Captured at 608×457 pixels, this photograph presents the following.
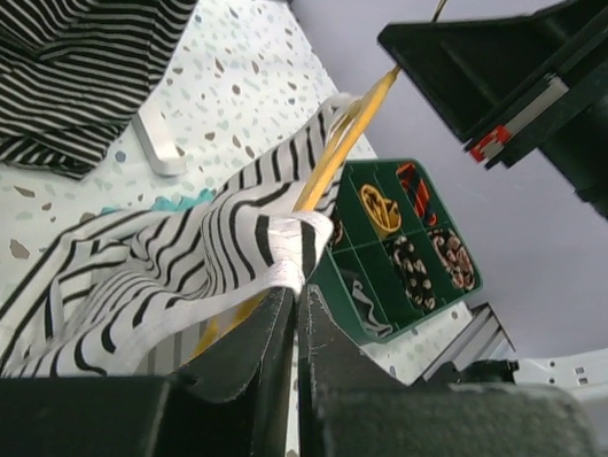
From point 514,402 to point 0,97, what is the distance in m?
0.473

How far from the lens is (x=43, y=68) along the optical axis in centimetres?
41.3

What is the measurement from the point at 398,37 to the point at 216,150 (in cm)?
38.8

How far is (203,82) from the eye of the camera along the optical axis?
0.633 metres

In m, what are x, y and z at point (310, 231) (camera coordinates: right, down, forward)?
(0.003, 0.001, 0.173)

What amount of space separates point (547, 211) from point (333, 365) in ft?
2.447

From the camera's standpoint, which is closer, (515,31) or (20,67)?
(515,31)

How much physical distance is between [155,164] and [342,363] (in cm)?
47.0

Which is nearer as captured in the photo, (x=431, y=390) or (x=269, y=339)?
(x=431, y=390)

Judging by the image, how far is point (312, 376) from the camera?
0.076 m

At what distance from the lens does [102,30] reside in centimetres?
39.3

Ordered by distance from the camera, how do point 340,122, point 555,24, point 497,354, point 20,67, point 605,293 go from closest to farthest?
point 555,24 → point 340,122 → point 20,67 → point 605,293 → point 497,354

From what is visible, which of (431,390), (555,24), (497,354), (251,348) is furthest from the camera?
(497,354)

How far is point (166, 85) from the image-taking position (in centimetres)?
58.8

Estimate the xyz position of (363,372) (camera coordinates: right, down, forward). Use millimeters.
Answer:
(10, 25, 77)

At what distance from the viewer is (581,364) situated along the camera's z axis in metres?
0.454

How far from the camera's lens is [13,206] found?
0.408 meters

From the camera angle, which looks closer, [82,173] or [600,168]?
[600,168]

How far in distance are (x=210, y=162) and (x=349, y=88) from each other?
17.26 inches

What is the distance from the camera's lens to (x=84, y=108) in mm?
403

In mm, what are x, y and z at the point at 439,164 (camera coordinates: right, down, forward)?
(251, -117, 814)

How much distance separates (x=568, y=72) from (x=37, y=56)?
420 millimetres

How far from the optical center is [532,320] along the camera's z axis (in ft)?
2.526
